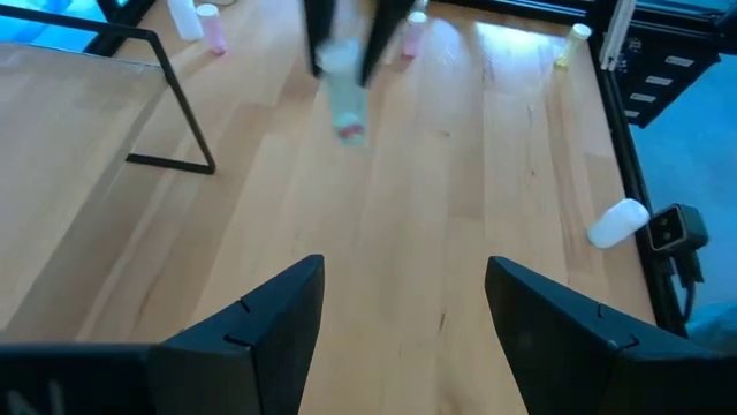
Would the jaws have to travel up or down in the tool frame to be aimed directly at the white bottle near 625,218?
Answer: down
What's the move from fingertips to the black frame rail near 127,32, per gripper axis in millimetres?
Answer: left 197 millimetres, up 87 millimetres and forward 213 millimetres
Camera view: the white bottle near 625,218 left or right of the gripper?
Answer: right
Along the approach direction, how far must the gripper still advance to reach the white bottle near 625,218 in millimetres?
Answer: 272 millimetres
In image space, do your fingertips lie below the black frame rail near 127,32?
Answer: yes
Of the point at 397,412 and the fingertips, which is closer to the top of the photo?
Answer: the fingertips
